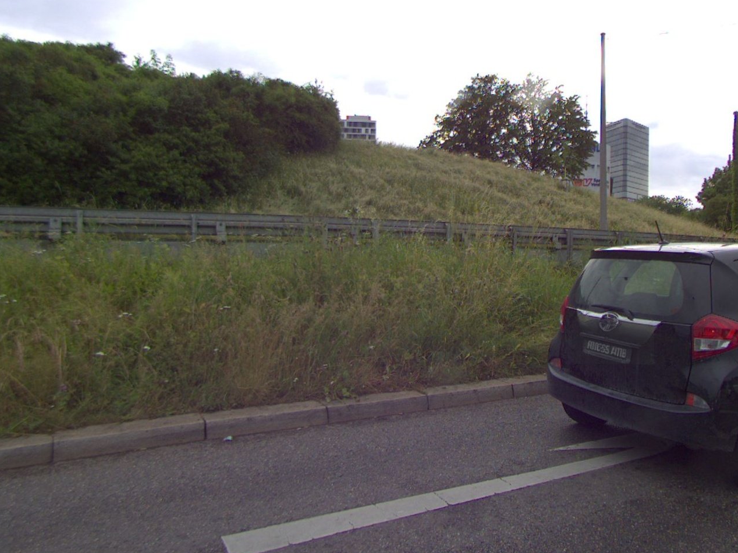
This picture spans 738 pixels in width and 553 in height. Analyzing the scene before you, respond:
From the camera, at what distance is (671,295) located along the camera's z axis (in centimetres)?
384

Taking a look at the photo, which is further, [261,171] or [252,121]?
[261,171]

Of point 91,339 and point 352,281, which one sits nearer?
point 91,339

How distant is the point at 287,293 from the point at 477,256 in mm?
3043

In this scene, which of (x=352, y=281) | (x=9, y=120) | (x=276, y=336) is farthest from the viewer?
(x=9, y=120)

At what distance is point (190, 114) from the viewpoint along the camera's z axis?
79.4 ft

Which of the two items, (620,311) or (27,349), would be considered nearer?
(620,311)

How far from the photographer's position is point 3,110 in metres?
20.0

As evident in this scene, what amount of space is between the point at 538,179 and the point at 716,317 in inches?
1476

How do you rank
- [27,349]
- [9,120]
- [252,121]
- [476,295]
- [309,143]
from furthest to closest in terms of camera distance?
1. [309,143]
2. [252,121]
3. [9,120]
4. [476,295]
5. [27,349]

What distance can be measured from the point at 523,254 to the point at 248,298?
13.7 ft

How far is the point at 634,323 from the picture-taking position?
13.0ft

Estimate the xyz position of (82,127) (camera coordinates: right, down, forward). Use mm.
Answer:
(-9956, -5027, 20490)

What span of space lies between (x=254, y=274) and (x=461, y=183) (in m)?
26.8

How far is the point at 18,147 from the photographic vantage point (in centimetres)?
1938

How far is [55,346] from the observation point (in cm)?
494

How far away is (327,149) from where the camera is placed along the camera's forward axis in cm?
3473

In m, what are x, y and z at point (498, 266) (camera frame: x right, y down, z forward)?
(1.94, -0.15, 8.48)

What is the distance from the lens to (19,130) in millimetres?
19799

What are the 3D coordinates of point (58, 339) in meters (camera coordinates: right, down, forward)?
(-2.59, 0.50, 4.99)

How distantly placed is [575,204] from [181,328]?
33616mm

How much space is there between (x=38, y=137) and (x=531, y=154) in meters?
40.9

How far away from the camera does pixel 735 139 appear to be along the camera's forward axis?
44304 millimetres
